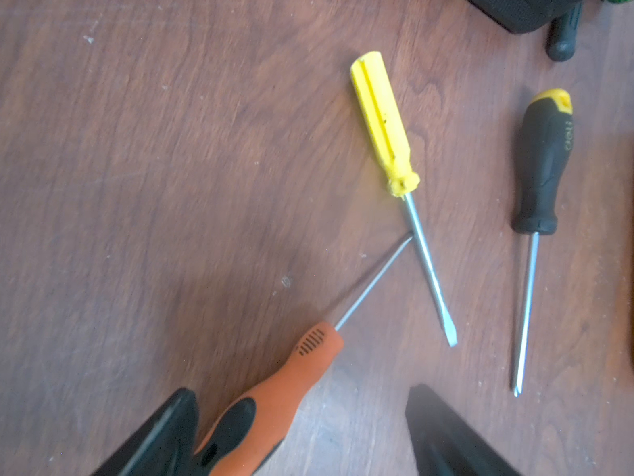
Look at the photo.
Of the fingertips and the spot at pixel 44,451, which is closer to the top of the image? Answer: the fingertips
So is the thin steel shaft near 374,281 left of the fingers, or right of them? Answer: right
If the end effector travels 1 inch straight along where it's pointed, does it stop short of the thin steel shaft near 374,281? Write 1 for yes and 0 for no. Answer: 1
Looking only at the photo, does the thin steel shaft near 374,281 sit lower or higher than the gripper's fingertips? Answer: higher
